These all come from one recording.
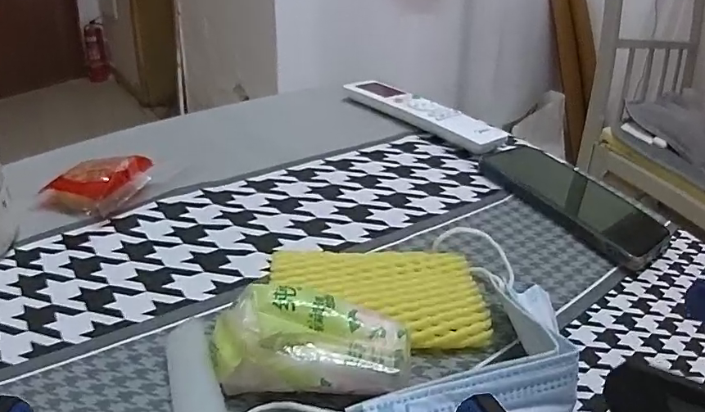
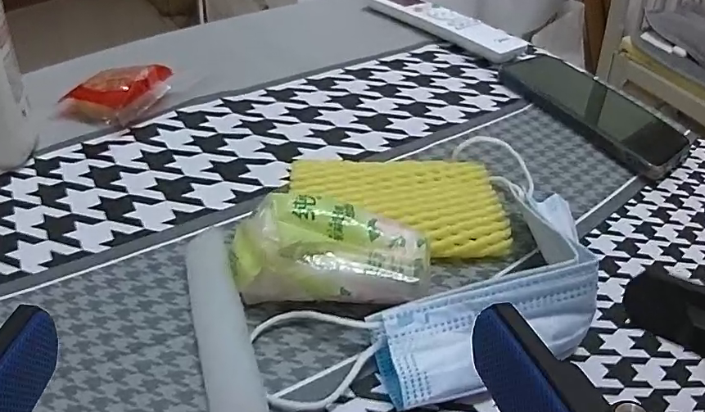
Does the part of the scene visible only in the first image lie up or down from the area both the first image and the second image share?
up
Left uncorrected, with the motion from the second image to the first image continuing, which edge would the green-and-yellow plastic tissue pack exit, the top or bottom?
bottom
